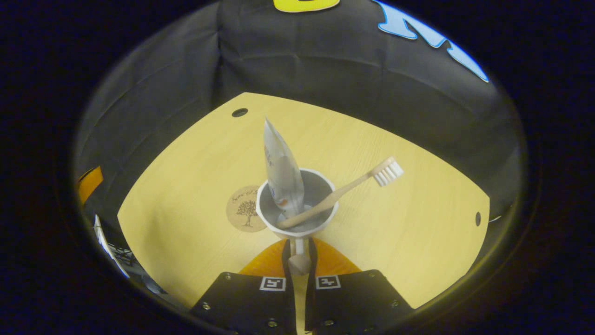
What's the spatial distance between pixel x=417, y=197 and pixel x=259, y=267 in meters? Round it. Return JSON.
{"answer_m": 0.32}

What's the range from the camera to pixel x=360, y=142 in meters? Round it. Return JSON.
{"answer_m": 0.32}

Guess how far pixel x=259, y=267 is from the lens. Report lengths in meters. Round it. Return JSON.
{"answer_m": 0.09}

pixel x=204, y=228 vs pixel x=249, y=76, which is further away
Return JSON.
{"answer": "pixel x=249, y=76"}

